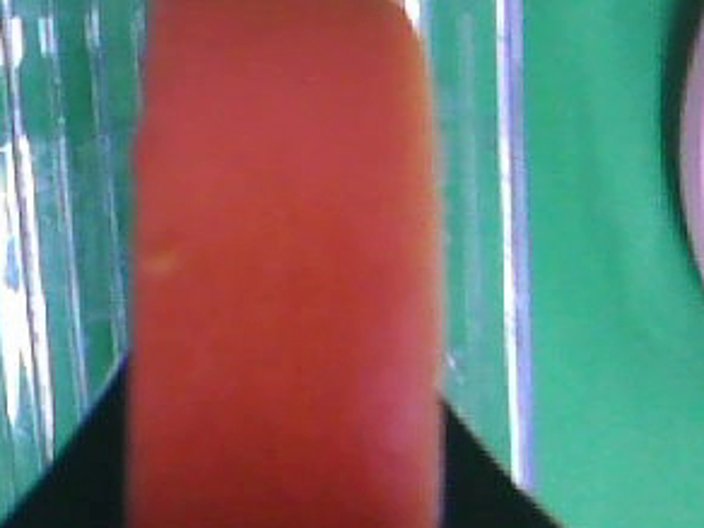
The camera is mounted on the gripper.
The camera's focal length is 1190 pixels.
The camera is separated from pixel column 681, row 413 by 14.2 inches.
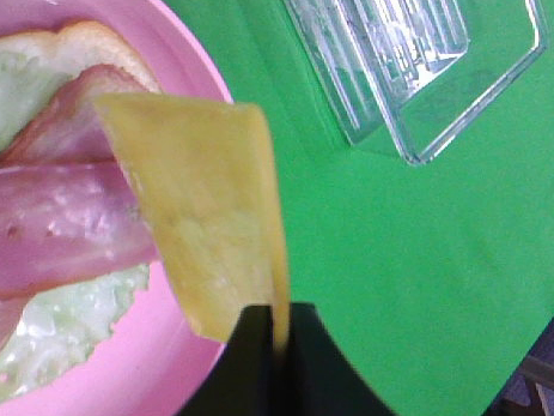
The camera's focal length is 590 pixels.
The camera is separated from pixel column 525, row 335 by 17.9 inches.
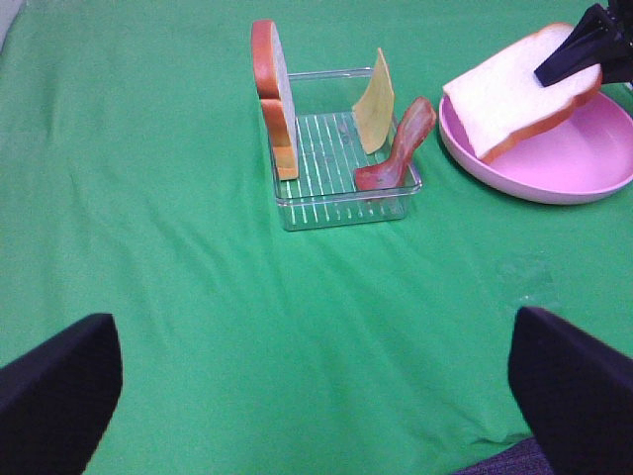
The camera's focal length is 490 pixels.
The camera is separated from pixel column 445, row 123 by 21.4 inches.
